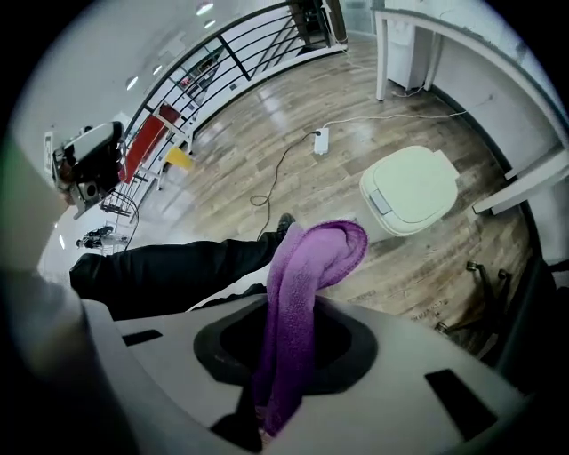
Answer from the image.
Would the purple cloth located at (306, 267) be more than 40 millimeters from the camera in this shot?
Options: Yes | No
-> Yes
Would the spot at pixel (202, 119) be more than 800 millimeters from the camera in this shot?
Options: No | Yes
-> Yes
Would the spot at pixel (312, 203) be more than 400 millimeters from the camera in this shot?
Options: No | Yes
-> Yes
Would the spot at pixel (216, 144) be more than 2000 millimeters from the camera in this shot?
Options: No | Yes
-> No
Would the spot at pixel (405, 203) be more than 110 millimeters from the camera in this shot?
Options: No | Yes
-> Yes
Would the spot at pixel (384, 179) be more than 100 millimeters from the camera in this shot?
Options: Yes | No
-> Yes
